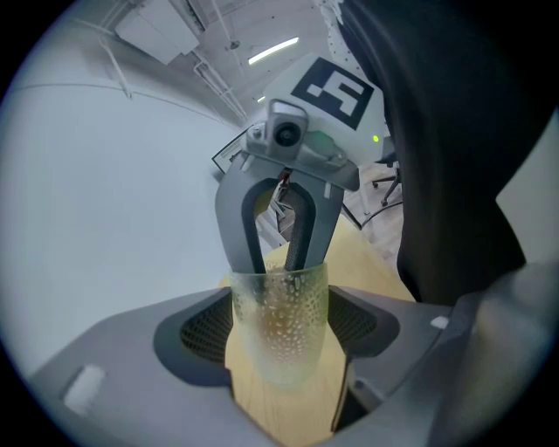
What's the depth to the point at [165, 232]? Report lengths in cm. 45.1cm, roughly.
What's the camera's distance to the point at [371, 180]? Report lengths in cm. Approximately 165.9cm.
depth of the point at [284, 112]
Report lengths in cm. Around 7.4cm.
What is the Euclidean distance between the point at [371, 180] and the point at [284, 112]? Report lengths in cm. It comes to 215.9cm.
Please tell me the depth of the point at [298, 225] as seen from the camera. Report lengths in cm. About 11.7cm from the camera.
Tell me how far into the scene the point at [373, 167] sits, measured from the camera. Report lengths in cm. It's about 184.0cm away.
